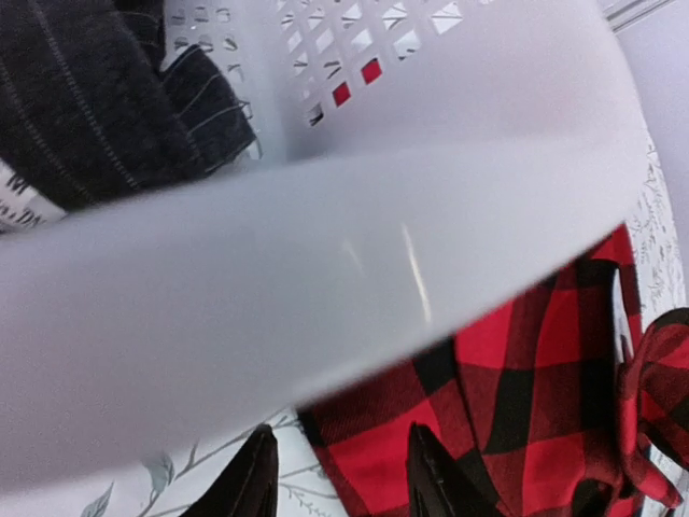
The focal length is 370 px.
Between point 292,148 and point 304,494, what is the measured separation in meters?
0.128

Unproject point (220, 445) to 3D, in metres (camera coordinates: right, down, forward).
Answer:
(-0.041, 0.065, 0.109)

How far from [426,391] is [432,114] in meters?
0.090

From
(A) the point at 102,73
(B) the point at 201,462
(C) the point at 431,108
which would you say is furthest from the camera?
(B) the point at 201,462

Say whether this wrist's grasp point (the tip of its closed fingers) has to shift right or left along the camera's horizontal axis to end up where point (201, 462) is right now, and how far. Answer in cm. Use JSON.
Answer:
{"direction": "left", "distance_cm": 4.8}

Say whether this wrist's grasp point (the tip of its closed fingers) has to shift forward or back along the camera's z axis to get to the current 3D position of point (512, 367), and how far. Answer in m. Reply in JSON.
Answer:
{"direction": "forward", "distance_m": 0.050}

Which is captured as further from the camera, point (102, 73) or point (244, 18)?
point (244, 18)

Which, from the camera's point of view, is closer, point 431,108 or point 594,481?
point 431,108

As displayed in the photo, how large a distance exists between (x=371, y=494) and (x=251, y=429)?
0.049 m

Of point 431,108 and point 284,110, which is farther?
point 284,110

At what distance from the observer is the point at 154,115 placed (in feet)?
0.200

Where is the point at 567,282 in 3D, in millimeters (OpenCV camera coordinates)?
(123, 16, 173)

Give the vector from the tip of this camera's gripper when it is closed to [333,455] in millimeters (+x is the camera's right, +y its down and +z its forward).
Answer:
(-3, 16, 18)

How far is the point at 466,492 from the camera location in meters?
0.059

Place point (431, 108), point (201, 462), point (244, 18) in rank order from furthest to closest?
point (244, 18) → point (201, 462) → point (431, 108)

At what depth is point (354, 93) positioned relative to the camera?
98mm

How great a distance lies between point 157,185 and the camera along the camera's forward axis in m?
0.068

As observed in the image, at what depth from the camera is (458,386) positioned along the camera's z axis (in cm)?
12.5

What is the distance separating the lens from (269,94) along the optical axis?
0.125 metres

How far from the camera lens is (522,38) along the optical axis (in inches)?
2.34

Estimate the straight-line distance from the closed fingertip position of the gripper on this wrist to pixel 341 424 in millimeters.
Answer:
18

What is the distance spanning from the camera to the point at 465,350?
5.01 inches

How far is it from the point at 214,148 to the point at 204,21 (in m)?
0.073

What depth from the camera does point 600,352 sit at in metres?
0.159

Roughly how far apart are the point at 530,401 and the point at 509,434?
2.1cm

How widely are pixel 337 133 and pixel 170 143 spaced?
0.056 meters

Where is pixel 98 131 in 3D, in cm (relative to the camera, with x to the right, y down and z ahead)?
(-4.6, -2.3, 5.6)
